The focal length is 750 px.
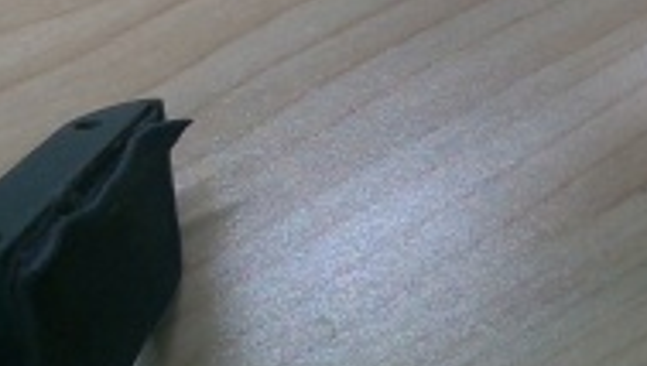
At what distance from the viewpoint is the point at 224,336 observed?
0.337ft

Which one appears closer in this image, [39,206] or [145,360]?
[39,206]

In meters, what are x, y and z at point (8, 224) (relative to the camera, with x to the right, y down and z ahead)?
(-0.027, 0.004, 0.069)

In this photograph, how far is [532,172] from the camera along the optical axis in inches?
4.20

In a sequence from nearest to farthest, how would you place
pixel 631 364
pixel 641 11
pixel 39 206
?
pixel 39 206 → pixel 631 364 → pixel 641 11

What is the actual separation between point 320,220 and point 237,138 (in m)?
0.02

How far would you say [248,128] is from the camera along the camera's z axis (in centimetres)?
11.4

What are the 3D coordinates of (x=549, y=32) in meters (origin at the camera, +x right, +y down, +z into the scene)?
(0.036, -0.024, 0.115)

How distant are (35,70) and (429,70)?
0.202ft

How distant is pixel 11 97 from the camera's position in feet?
0.40

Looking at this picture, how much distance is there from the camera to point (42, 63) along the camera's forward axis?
12.3 cm

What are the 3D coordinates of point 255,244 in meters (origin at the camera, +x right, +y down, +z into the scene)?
(-0.009, 0.009, 0.107)

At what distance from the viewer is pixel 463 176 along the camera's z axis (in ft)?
0.35

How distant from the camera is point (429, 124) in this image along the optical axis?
0.365 ft

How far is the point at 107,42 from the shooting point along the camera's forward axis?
123mm

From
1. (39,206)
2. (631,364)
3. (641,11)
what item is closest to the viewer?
(39,206)

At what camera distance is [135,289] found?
8.4 centimetres

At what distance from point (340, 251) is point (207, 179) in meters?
0.02

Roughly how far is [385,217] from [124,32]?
53 mm

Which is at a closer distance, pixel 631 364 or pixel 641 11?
pixel 631 364

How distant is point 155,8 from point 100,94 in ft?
0.06

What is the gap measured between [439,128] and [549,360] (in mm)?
37

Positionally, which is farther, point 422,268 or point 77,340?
point 422,268
